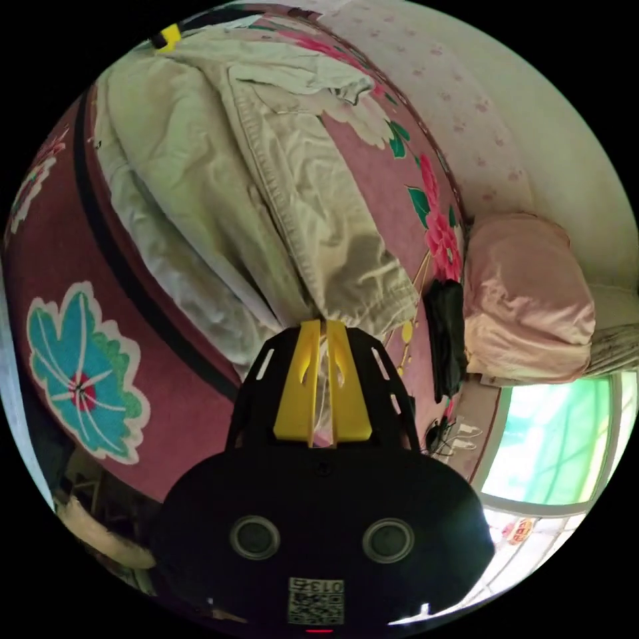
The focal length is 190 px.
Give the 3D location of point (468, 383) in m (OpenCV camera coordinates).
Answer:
(1.032, 0.406, 1.017)

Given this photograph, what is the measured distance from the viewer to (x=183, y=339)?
0.517ft

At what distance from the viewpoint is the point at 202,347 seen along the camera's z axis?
6.65 inches

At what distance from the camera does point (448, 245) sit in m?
0.70

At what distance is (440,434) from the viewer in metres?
0.63

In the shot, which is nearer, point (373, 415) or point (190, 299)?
point (373, 415)

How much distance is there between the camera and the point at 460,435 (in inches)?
25.66

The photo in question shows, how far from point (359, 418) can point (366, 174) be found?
1.518 ft

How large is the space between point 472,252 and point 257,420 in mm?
1352

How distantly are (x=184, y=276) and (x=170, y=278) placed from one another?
1.4 centimetres

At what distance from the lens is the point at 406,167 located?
46.5 centimetres

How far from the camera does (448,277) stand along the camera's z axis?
0.68 m

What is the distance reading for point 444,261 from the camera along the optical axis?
648 mm

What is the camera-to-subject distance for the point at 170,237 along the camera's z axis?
0.427 ft

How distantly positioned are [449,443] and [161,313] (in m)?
1.08

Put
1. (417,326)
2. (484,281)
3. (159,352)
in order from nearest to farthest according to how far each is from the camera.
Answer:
(159,352)
(417,326)
(484,281)

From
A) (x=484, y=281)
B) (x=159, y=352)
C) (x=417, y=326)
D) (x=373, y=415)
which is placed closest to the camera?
(x=373, y=415)

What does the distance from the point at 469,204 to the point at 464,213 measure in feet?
0.49

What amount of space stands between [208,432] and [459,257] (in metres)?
1.22

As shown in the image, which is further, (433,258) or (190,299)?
(433,258)

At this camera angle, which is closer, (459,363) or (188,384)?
(188,384)

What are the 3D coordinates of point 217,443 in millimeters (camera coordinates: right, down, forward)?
(-124, 142, 178)

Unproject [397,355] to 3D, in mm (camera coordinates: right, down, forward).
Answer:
(174, 68, 401)
